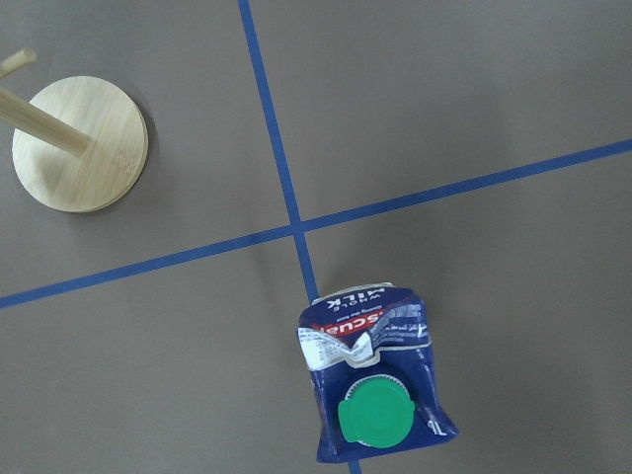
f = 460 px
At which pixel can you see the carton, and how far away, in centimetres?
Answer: column 375, row 381, 21.8 centimetres
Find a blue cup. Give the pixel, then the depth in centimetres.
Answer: This photo doesn't show any blue cup.
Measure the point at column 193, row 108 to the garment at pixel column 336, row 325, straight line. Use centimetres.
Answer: This photo doesn't show any garment.
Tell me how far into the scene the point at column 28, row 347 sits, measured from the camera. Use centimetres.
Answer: About 42.7 centimetres from the camera.
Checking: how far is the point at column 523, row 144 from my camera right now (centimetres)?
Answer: Somewhere near 41.4 centimetres.
